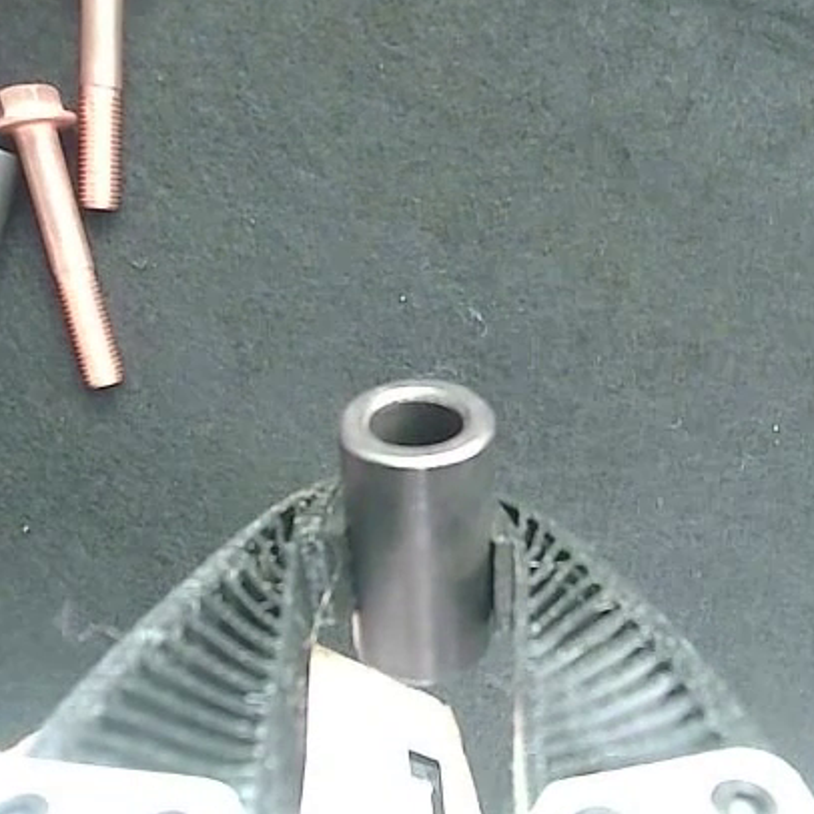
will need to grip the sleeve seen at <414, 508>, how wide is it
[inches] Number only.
0.7
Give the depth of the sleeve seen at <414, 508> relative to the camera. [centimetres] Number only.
11.1
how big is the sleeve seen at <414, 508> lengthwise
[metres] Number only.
0.041
